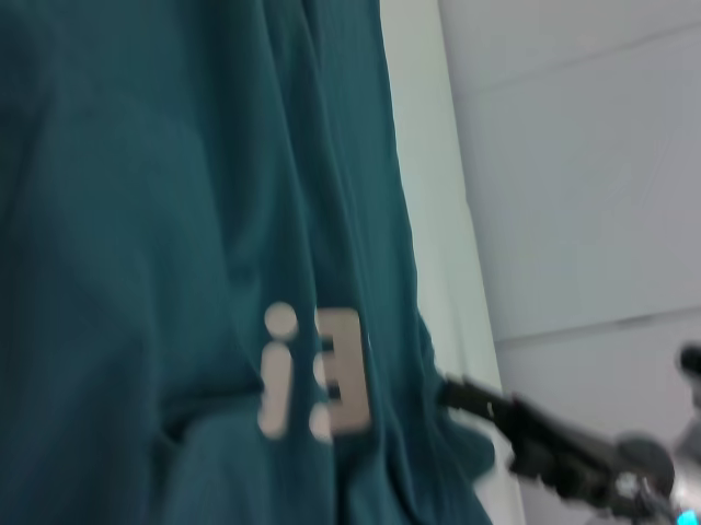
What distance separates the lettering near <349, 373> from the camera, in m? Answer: 0.312
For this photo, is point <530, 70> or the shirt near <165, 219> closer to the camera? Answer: shirt near <165, 219>
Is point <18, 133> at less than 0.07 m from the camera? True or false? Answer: false
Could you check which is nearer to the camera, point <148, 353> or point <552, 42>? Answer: point <148, 353>
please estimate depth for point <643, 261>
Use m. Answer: 0.896
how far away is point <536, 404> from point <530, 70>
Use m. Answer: 0.498
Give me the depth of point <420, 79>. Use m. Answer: 0.797
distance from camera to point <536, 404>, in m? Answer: 0.907
